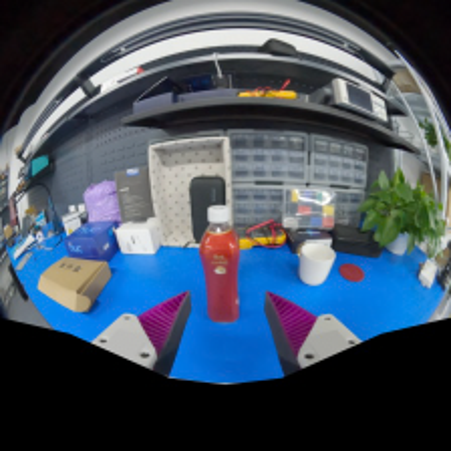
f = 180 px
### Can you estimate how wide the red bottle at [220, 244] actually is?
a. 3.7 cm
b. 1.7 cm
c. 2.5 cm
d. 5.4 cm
d

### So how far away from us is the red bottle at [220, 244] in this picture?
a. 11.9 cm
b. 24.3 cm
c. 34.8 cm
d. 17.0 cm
b

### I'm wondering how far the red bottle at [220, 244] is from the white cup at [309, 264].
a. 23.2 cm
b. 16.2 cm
a

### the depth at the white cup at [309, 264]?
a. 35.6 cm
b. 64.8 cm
a

